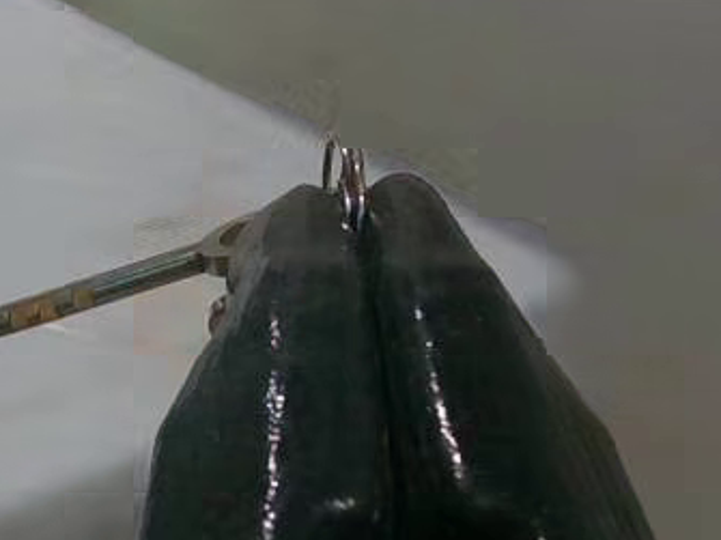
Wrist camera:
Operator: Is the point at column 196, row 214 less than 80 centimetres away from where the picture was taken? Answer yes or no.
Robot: yes
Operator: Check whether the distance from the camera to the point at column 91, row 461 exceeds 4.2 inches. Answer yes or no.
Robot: yes
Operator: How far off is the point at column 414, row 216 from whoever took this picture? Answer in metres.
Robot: 0.086 metres
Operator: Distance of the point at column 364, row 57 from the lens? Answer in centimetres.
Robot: 79.1 centimetres
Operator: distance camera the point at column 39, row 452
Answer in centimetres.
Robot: 22.2 centimetres
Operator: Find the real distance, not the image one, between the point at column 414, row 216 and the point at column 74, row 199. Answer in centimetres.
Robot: 29.2 centimetres
